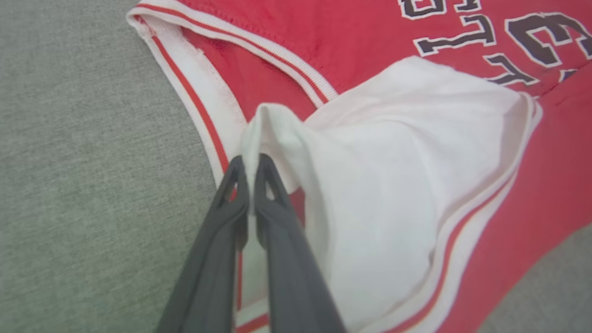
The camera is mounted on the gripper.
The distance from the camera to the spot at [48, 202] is 11 cm.
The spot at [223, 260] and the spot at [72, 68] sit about 14 cm from each other.
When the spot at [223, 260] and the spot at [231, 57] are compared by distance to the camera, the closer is the spot at [223, 260].
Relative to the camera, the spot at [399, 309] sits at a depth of 11 cm.
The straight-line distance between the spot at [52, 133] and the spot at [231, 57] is 9 cm.
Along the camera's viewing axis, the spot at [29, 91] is 12 cm out.
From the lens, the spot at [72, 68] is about 13 cm away.
